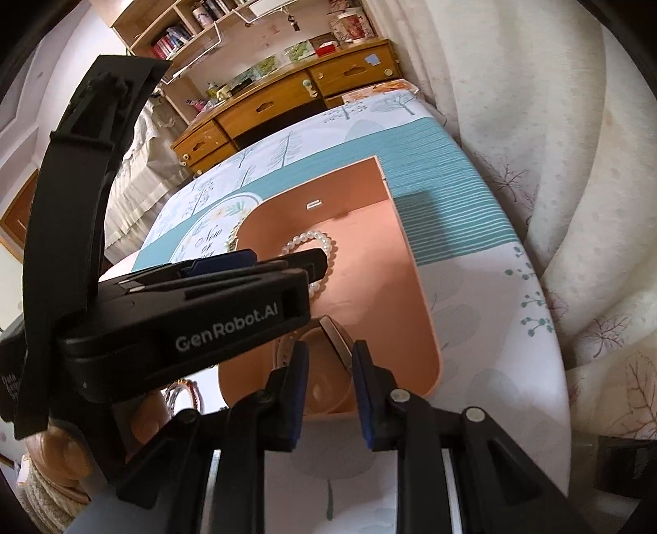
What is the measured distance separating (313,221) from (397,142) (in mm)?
152

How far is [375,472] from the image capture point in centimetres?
11.3

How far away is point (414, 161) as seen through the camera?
0.231 m

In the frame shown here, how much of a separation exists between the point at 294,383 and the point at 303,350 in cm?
2.2

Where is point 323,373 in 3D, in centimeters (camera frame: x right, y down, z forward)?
(-0.4, 5.9, 15.7)

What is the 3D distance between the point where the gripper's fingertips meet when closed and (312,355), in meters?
0.040

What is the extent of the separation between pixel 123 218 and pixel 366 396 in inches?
77.77

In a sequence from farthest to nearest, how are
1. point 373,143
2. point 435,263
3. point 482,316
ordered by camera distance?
1. point 373,143
2. point 435,263
3. point 482,316

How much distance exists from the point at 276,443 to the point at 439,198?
0.210m

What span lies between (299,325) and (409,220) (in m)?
0.151

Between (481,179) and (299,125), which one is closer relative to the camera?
(481,179)

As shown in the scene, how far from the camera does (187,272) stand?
0.448 ft

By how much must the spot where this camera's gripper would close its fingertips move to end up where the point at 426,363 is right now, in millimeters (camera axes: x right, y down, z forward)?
(55, 10, 5)

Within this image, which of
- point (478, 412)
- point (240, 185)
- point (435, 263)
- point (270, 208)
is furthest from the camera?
point (240, 185)

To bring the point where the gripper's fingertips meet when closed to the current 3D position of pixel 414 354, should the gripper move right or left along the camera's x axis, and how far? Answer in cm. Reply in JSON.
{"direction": "right", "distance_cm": 4.9}

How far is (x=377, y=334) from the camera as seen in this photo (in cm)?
15.7

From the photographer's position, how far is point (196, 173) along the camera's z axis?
116.2cm

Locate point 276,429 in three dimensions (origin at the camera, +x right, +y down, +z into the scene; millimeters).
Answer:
(-16, 45, 67)

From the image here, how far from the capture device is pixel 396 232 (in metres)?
0.191

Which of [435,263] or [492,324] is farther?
[435,263]

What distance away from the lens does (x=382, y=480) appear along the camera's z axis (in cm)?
10.9

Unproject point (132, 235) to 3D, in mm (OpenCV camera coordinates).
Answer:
(-1469, -356, 1420)

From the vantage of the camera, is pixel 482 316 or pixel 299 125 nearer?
pixel 482 316

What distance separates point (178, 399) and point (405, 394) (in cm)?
23.2

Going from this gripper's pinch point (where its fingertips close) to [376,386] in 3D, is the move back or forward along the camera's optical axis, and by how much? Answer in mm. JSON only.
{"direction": "back", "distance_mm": 45}

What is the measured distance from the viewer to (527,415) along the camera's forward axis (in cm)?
9.3

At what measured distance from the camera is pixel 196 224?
14.74 inches
